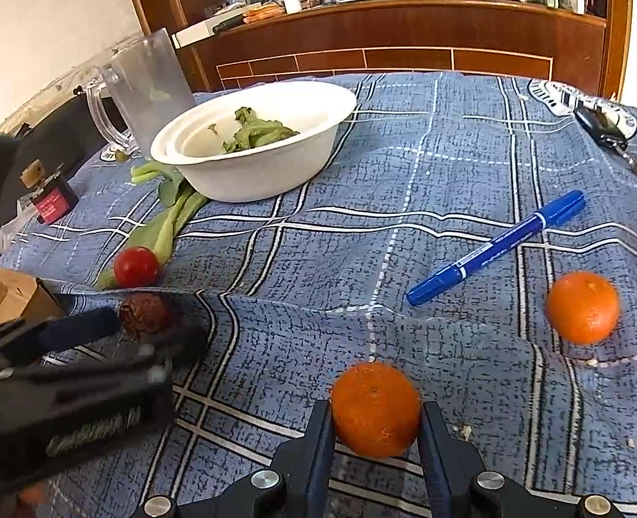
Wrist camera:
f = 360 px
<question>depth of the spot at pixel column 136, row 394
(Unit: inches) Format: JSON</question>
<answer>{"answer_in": 4.1}</answer>
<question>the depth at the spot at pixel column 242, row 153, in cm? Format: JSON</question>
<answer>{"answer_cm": 20.0}</answer>
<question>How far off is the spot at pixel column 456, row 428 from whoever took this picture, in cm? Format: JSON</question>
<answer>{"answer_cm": 11.6}</answer>
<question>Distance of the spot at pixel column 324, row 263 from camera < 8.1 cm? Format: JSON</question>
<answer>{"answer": false}</answer>
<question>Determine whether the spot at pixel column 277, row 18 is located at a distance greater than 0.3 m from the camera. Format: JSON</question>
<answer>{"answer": true}</answer>
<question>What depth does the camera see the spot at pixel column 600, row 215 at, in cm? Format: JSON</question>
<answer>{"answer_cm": 16.6}</answer>
